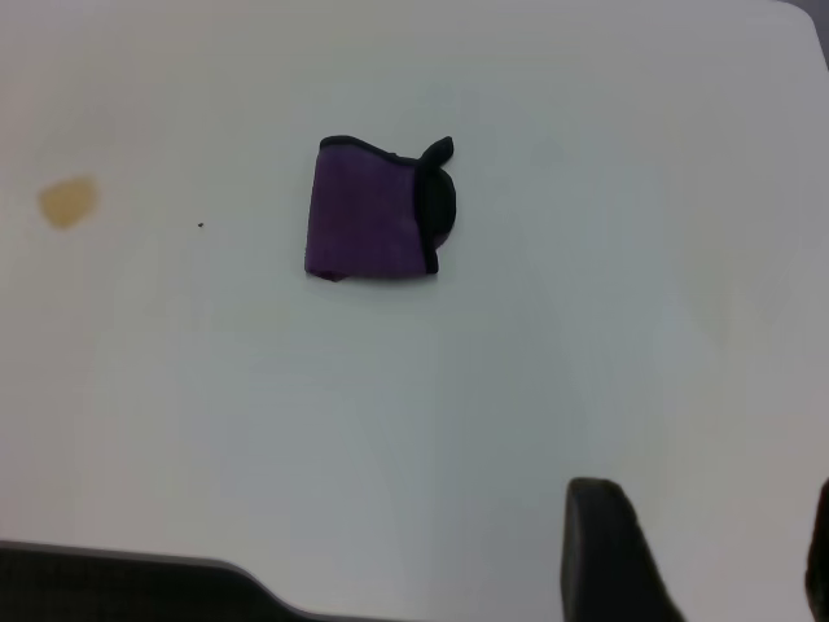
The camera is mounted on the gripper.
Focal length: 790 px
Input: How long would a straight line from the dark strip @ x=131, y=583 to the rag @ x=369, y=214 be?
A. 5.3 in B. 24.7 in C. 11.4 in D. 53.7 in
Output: C. 11.4 in
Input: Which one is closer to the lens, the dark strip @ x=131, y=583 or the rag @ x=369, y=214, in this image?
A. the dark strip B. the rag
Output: A. the dark strip
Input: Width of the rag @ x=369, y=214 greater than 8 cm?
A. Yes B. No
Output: A. Yes
